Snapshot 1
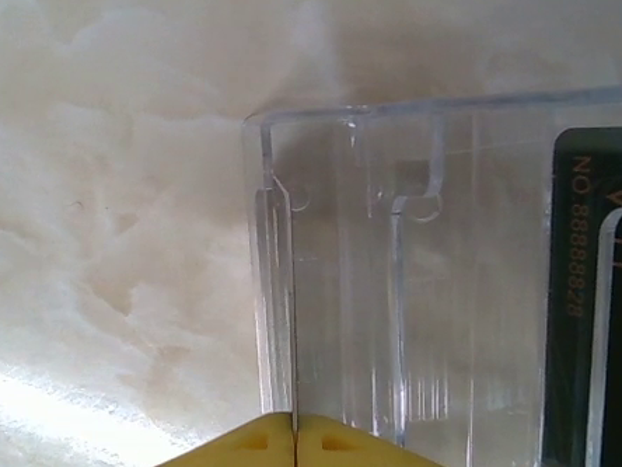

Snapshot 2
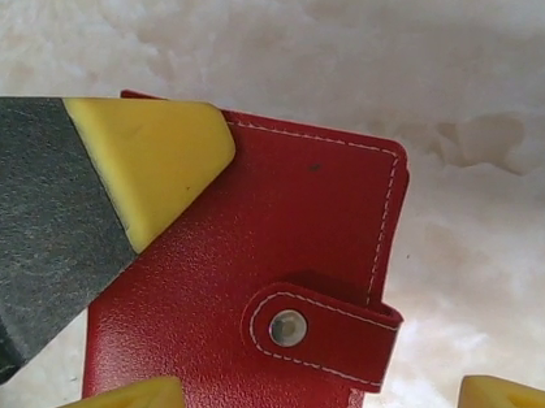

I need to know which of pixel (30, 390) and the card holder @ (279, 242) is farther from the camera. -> pixel (30, 390)
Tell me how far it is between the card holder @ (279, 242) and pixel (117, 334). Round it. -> ~5 centimeters
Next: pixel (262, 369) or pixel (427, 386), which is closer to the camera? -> pixel (262, 369)
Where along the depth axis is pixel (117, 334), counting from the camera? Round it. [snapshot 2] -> ~14 centimeters
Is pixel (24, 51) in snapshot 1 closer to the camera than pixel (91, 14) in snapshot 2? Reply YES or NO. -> YES
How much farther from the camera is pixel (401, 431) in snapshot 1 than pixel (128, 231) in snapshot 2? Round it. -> 3 centimeters
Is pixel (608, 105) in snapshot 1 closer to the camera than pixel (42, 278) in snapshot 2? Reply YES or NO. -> NO
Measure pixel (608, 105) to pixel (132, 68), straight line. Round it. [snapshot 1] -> ~11 centimeters
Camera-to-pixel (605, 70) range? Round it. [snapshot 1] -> ~13 centimeters
